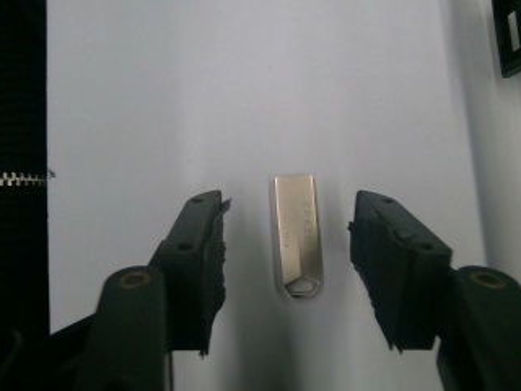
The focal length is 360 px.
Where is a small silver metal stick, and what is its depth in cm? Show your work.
Position in the image: (297, 237)
Endpoints: (296, 174), (301, 297)
Apparent span = √((301 − 296)² + (297 − 174)²) = 123 px
True span ≈ 3.8 cm
Depth = focal length × true span / apparent span = 360 × 3.8 / 123 = 11.1 cm
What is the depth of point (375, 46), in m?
0.118
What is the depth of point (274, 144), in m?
0.117
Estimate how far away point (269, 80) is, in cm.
11.8
